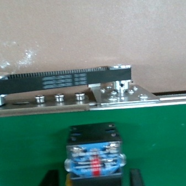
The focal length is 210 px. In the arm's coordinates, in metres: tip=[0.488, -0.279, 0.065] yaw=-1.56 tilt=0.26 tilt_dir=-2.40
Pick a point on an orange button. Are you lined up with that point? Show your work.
Orange button: pixel (94, 163)
Going straight down, the gripper lands at: (94, 180)
Error right in the picture ≈ -0.002 m
Error up in the picture ≈ 0.032 m
Picture right, in the arm's axes = (cos(yaw), sin(yaw)) = (cos(-1.56), sin(-1.56)) = (0.011, -1.000)
Picture up, in the arm's axes = (-sin(yaw), cos(yaw)) = (1.000, 0.011)
Move = error right × picture right + error up × picture up = -0.002 × (0.011, -1.000) + 0.032 × (1.000, 0.011) = (0.032, 0.002) m
New position = tip + move = (0.488, -0.279) + (0.032, 0.002) = (0.520, -0.277) m
Length of the move = √(0.032² + 0.002²) = 0.032 m
Lined up (within 0.02 m)? 0.032 ≥ 0.02, so no
